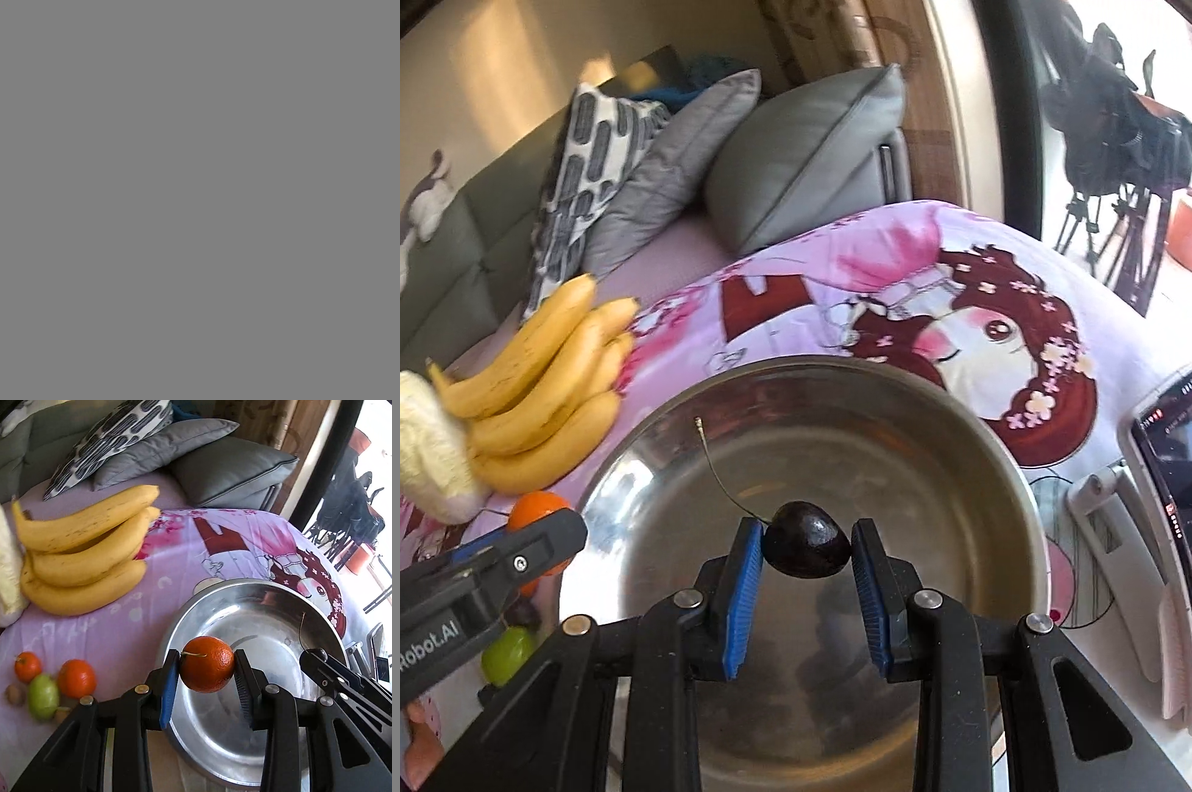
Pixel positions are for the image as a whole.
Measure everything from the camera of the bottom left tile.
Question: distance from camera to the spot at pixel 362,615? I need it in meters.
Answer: Estimated at 0.261 meters.

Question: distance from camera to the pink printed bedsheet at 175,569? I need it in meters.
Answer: Estimated at 0.259 meters.

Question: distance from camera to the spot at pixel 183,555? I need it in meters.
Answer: Estimated at 0.278 meters.

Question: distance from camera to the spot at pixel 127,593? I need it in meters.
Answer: Estimated at 0.225 meters.

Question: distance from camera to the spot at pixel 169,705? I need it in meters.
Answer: Estimated at 0.078 meters.

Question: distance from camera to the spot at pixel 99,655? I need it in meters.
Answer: Estimated at 0.170 meters.

